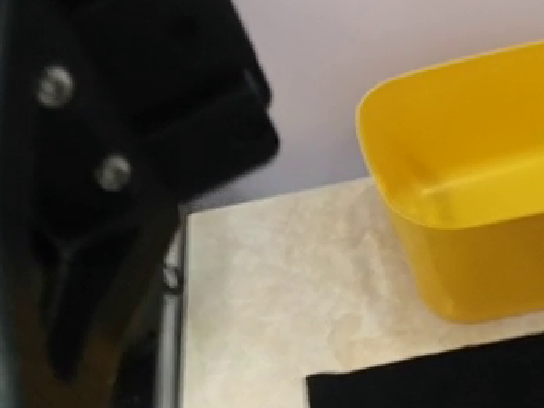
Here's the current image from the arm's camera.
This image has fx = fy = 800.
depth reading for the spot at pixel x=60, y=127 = 13.0 cm
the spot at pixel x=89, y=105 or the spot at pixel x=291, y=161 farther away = the spot at pixel x=291, y=161
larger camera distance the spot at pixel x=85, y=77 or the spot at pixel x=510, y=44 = the spot at pixel x=510, y=44
